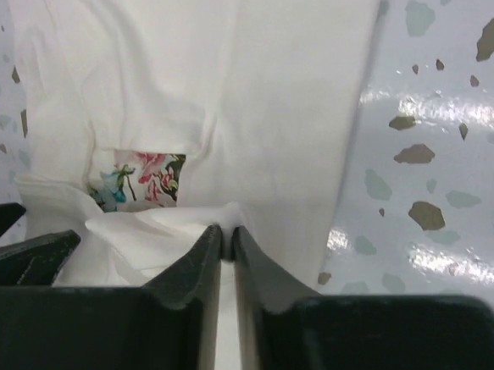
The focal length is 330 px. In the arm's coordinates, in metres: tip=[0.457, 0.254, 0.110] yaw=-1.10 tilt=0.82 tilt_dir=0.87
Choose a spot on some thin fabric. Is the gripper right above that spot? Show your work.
Thin fabric: at (233, 80)
Going straight down, the gripper lands at: (279, 201)
Offset right in the picture: about -0.032 m
Offset up in the picture: about 0.084 m
Picture right, in the arm's axes = (cos(yaw), sin(yaw)) = (cos(-1.10), sin(-1.10)) = (0.454, -0.891)
Picture up, in the arm's axes = (-sin(yaw), cos(yaw)) = (0.891, 0.454)
Move = offset right * picture right + offset up * picture up = -0.032 * (0.454, -0.891) + 0.084 * (0.891, 0.454) = (0.060, 0.067) m
Target = tip + move = (0.457, 0.254) + (0.060, 0.067) = (0.517, 0.321) m
Length of the move = sqrt(0.060^2 + 0.067^2) = 0.090 m
Lined up (within 0.02 m)? 0.090 >= 0.02, so no
